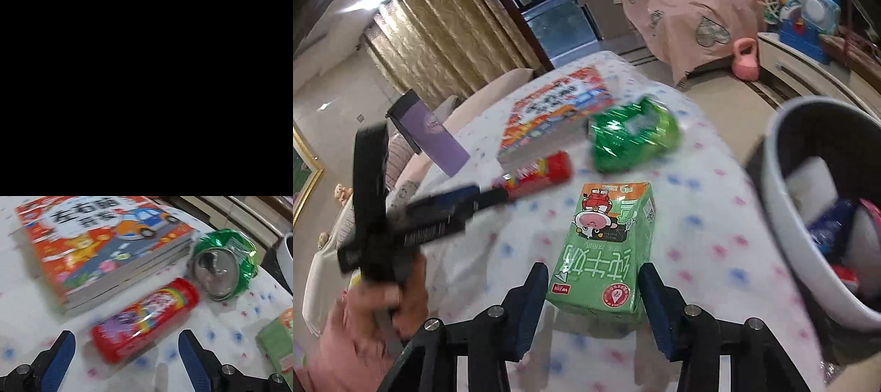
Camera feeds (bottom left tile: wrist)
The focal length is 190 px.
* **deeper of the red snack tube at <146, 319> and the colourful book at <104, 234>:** colourful book
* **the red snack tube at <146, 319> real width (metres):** 0.03
